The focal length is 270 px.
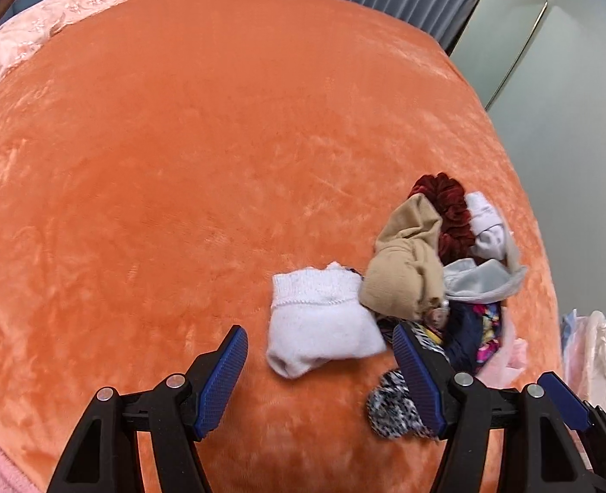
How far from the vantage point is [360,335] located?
12.6 cm

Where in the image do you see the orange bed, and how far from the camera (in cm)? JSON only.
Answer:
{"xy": [167, 170], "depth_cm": 19.4}

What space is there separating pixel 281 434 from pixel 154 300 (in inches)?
4.36

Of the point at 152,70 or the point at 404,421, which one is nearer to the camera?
the point at 404,421

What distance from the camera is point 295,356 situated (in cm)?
11.9

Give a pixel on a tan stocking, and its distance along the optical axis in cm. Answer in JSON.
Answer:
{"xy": [408, 257], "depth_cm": 14.2}

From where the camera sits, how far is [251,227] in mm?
187

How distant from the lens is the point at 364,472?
11.9 centimetres

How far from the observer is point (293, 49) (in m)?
0.37

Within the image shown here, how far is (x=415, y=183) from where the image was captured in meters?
0.24

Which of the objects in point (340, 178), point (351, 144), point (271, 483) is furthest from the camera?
point (351, 144)

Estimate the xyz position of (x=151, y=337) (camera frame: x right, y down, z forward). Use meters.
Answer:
(-0.092, 0.053, 0.135)

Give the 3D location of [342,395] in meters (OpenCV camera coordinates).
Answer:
(0.023, 0.091, 0.143)

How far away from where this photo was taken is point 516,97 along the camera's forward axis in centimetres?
116.5

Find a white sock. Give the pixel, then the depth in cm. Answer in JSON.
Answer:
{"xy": [318, 317], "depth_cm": 12.7}

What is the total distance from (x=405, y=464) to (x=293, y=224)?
0.19m

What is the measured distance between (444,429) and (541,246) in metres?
0.40

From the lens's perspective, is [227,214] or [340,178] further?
[340,178]

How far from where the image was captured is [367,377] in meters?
0.15
